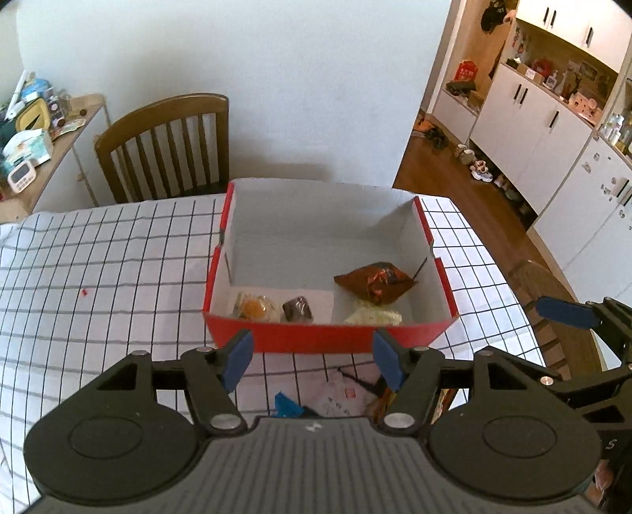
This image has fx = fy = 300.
Find the depth of the point at 433,299. In centimetres, please. No need to be exact. Answer in JSON. -> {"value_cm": 36}
I'd like to know which is nearer the camera: the point at 285,290 or the point at 410,44. Answer in JSON. -> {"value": "point at 285,290"}
How far would I have to move to get from the point at 410,44 to the point at 285,290 in a straight line in centimetres? No need to be exact. Answer in JSON. -> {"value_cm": 107}
hey which is further back, the point at 429,50 or the point at 358,191
Answer in JSON. -> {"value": "point at 429,50"}
